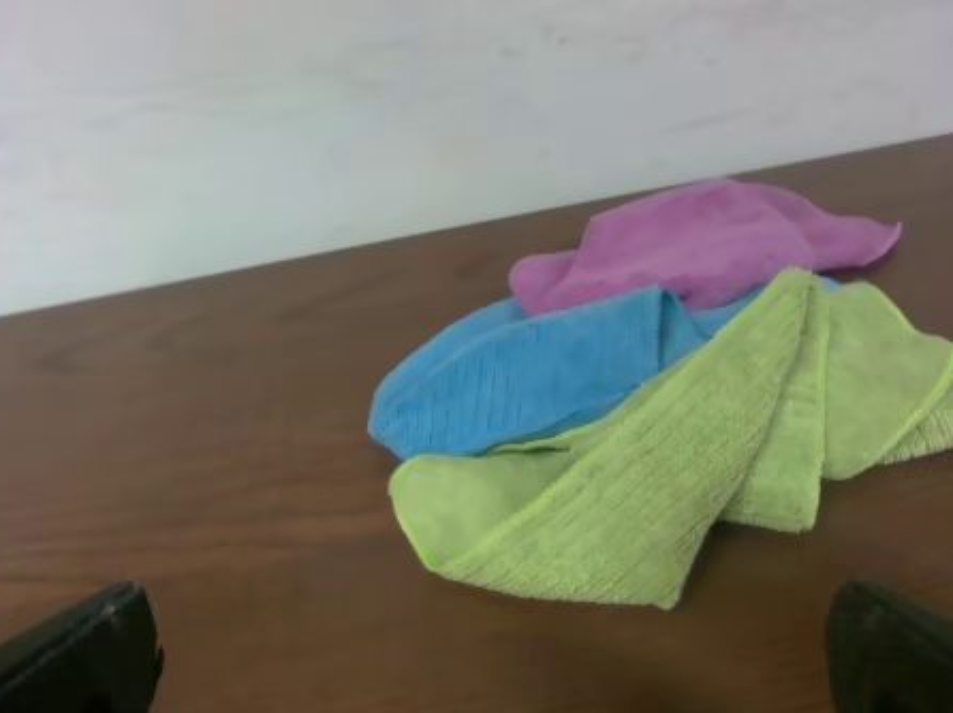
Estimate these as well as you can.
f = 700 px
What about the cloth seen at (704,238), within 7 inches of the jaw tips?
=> no
